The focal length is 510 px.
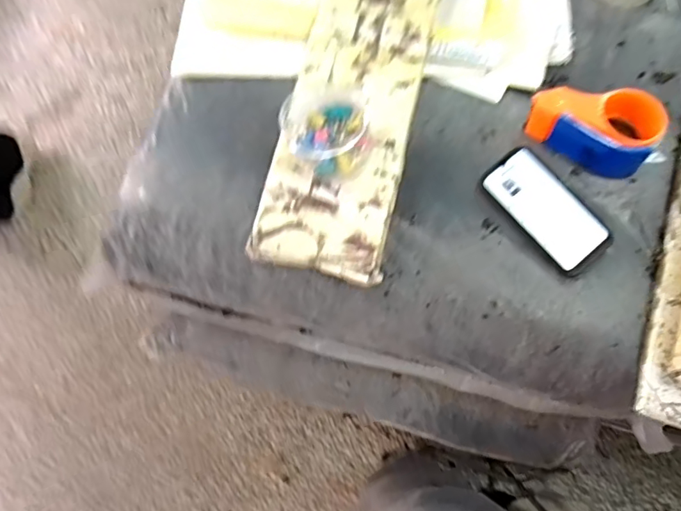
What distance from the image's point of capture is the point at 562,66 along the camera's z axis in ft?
2.138

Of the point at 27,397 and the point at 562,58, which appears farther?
the point at 27,397

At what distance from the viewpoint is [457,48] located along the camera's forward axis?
2.173 feet

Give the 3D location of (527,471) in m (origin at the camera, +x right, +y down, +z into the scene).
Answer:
(0.438, 0.500, 1.143)

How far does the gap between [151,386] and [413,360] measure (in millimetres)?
874

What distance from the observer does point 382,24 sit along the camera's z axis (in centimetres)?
65.9

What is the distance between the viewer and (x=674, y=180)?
578 mm

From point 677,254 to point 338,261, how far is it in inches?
15.57

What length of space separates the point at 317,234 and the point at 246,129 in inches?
7.52

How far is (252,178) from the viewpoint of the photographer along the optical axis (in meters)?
0.679

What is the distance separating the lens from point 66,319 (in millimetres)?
1397

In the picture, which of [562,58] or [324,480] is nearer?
[562,58]

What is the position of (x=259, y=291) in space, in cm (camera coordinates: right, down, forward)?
(-9.3, 4.4, 65.9)

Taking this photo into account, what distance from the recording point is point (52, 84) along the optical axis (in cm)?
160.9

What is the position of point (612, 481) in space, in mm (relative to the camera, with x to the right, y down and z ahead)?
(630, 520, 1106)

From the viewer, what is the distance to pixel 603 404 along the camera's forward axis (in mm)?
566

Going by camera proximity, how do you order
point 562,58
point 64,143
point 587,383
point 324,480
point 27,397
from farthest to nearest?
point 64,143
point 27,397
point 324,480
point 562,58
point 587,383

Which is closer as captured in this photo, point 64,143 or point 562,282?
point 562,282

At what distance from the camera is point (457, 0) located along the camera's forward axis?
0.674 m

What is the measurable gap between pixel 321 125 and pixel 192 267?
0.770 feet

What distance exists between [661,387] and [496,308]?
0.194m

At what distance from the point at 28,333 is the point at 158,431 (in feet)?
1.365

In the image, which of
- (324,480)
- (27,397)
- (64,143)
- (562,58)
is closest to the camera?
(562,58)
